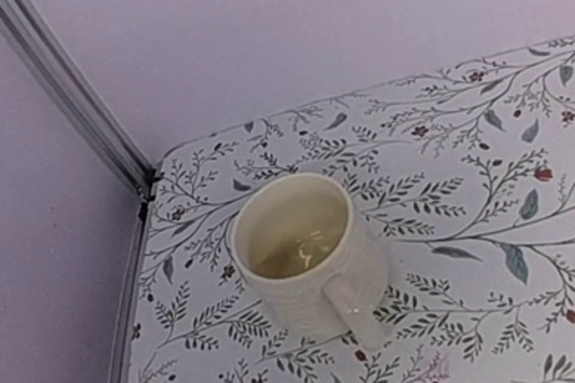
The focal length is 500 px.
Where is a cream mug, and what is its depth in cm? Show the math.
Position in the image: (290, 256)
Opposite edges: (266, 187), (365, 348)
Apparent size = √((365 - 266)² + (348 - 187)²) = 189 px
Actual size ≈ 13.6 cm
Distance = focal length · actual size / apparent size = 500 · 13.6 / 189 = 36.0 cm
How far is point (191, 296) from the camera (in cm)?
42.9
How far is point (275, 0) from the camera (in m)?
0.453
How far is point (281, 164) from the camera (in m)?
0.501
